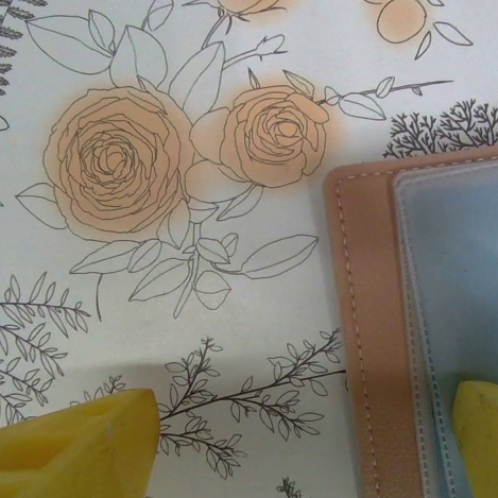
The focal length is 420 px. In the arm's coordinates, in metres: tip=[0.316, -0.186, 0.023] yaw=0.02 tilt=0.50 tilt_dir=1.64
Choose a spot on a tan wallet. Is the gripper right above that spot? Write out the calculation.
Tan wallet: at (376, 308)
Spot straight below the gripper: (307, 395)
Gap right in the image ≈ 0.016 m
Gap up in the image ≈ 0.022 m
Image right, in the arm's axes = (cos(yaw), sin(yaw)) = (cos(0.02), sin(0.02)) = (1.000, 0.020)
Image up, in the arm's axes = (-sin(yaw), cos(yaw)) = (-0.020, 1.000)
Move = gap right * image right + gap up * image up = 0.016 * (1.000, 0.020) + 0.022 * (-0.020, 1.000) = (0.016, 0.022) m
Goal = tip + move = (0.316, -0.186) + (0.016, 0.022) = (0.332, -0.164) m
Distance to move = sqrt(0.016^2 + 0.022^2) = 0.027 m
Lined up (within 0.02 m)? 0.027 >= 0.02, so no
